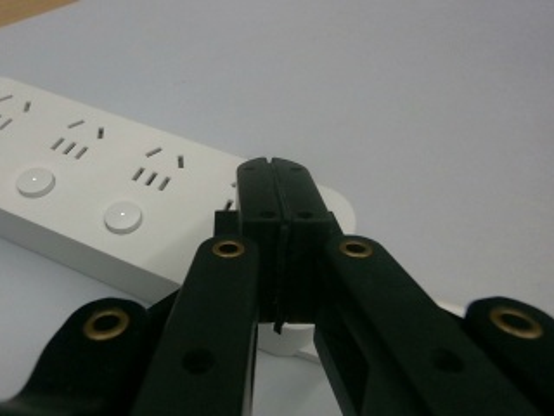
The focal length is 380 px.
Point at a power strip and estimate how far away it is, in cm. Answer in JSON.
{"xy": [90, 186], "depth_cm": 16.0}
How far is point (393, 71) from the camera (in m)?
0.281
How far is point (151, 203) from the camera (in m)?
0.158
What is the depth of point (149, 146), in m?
0.176
